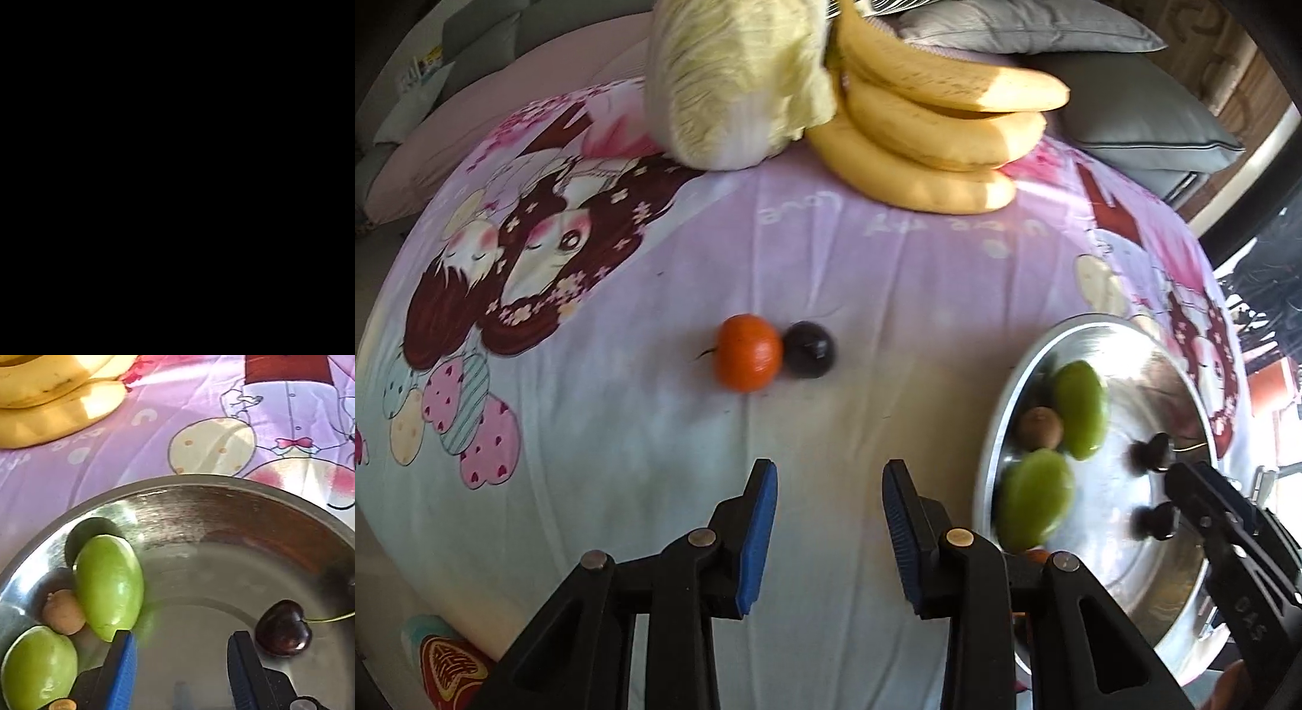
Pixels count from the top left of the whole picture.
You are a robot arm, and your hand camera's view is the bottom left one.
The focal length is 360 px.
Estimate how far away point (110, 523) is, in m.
0.20
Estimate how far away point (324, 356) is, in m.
0.29
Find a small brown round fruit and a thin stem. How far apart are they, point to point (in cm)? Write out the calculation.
Small brown round fruit: pixel (63, 612), depth: about 18.6 cm
Thin stem: pixel (344, 616), depth: about 17.0 cm
Offset in the image plane: about 14.9 cm
Depth offset = 18.6 - 17.0 = 1.6 cm
Straight-line distance = sqrt(offset in the image plane^2 + depth offset^2) = sqrt(14.9^2 + 1.6^2) = 15.0 cm
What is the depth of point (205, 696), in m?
0.17
